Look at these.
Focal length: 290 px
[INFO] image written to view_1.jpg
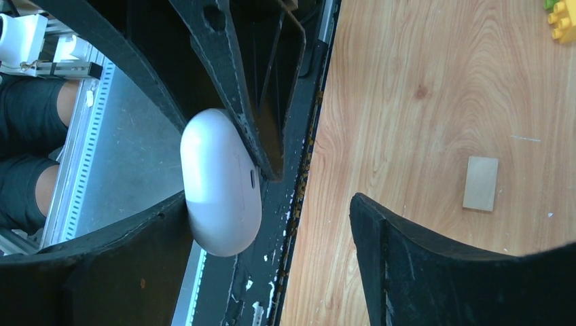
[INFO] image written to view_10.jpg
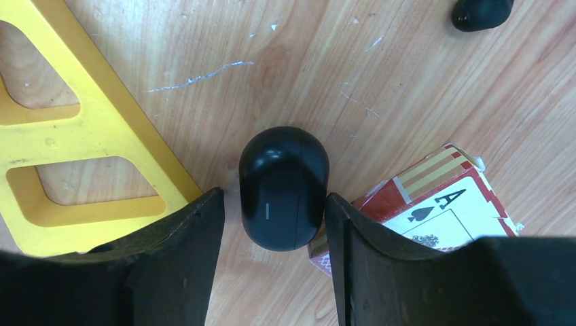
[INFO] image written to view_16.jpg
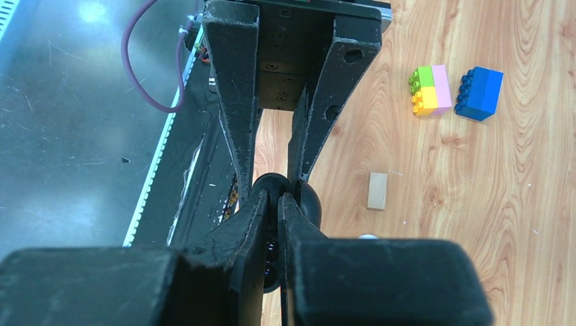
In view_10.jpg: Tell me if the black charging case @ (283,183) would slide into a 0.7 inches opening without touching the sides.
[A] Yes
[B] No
B
